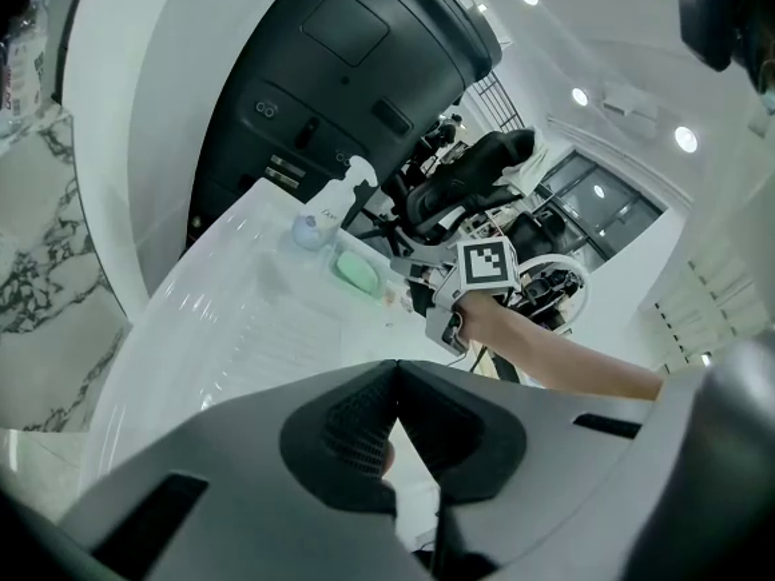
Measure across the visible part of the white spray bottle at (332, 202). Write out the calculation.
True size ≈ 5.0 cm
Edge pixels: (320, 190), (345, 215)
Size in pixels = √((345 - 320)² + (215 - 190)²) = 35 px
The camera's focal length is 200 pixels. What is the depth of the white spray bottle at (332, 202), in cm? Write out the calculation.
Depth = focal length × true size / size in pixels = 200 × 5.0 / 35 = 28.6 cm
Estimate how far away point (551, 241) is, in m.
1.247
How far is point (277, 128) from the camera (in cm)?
38.4
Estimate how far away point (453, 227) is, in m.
1.153
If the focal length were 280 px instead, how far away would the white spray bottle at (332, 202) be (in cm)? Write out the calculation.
Depth = focal length × true size / size in pixels = 280 × 5.0 / 35 = 40.0 cm
